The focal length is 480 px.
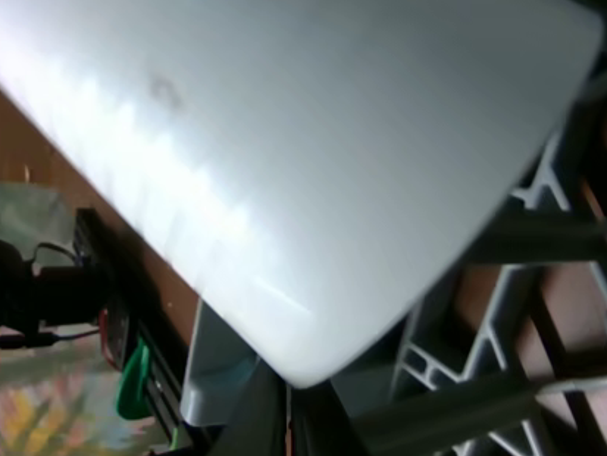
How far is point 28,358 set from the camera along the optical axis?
1094 millimetres

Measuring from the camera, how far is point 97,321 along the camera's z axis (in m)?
0.495

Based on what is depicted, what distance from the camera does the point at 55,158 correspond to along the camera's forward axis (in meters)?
0.915

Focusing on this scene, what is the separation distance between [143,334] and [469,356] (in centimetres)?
31.9

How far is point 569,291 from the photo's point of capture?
15.0cm

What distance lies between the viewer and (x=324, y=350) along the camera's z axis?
7.2 cm

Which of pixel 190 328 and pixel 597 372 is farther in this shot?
pixel 190 328

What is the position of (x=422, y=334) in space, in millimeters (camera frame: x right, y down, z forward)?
(45, 41, 186)

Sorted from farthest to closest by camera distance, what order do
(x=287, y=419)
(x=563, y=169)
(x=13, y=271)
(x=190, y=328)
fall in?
(x=13, y=271)
(x=190, y=328)
(x=563, y=169)
(x=287, y=419)

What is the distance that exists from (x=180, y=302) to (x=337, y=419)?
0.359 metres

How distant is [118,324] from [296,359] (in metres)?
0.419

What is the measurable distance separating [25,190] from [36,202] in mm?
32

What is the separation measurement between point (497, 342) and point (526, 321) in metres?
0.012

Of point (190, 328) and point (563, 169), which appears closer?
point (563, 169)

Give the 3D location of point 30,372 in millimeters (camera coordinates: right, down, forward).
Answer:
(-654, 347, 1107)

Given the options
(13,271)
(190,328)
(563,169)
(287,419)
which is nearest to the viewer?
(287,419)

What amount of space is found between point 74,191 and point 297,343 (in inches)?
31.19

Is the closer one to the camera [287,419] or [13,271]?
[287,419]

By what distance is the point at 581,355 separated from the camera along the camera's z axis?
147 millimetres

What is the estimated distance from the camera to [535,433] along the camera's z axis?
15.4 centimetres

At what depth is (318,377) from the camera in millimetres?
76

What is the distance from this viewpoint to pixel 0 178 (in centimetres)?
91.3

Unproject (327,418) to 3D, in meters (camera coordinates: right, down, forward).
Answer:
(0.003, 0.026, 0.066)
